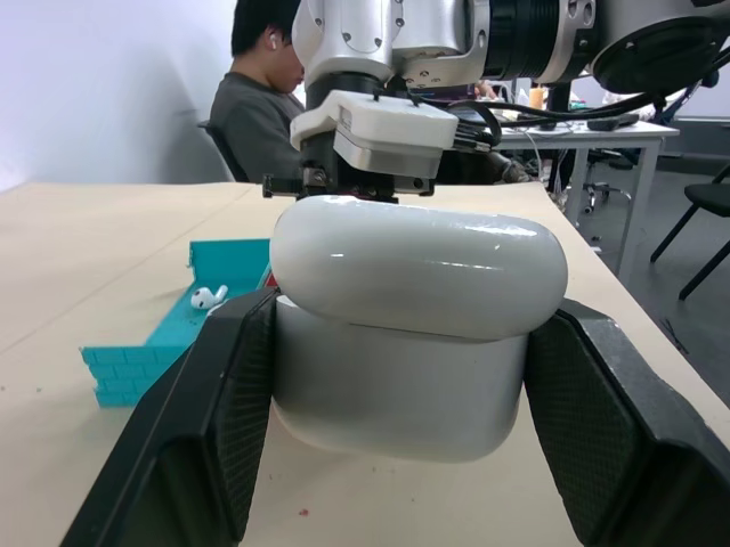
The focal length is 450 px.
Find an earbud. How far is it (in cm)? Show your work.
Location: (203, 299)
Endpoints: (190, 300), (225, 296)
Apparent size = sqrt((225 - 190)^2 + (300 - 296)^2) = 35 px
True size ≈ 2.5 cm
Distance = focal length * true size / apparent size = 450 * 2.5 / 35 = 32.1 cm
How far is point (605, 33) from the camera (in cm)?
24.3
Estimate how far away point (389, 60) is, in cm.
24.1
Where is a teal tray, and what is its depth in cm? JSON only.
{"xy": [126, 370], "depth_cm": 22.1}
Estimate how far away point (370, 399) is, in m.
0.082
